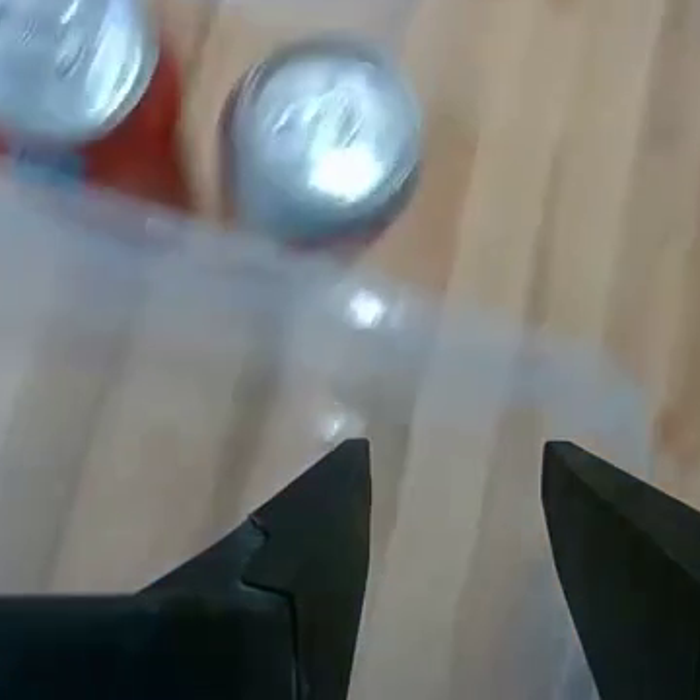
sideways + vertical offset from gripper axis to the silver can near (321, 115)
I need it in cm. left: 3.4 cm and up: 5.9 cm
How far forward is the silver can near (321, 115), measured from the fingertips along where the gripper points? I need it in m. 0.098 m
